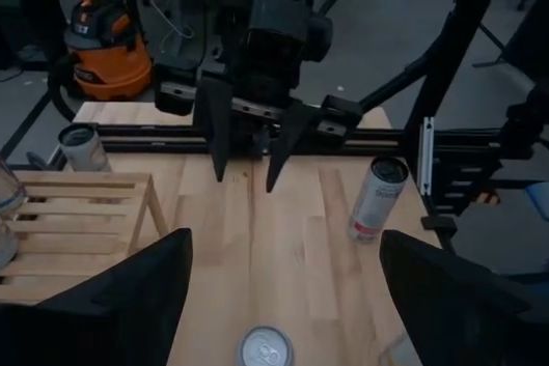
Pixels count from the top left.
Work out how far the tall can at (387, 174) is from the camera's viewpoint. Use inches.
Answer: Roughly 19.0 inches
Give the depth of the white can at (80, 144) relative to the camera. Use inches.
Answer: Roughly 20.4 inches
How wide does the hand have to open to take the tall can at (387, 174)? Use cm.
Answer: Roughly 5.2 centimetres
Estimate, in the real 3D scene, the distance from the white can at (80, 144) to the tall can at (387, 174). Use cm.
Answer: Roughly 46.6 centimetres
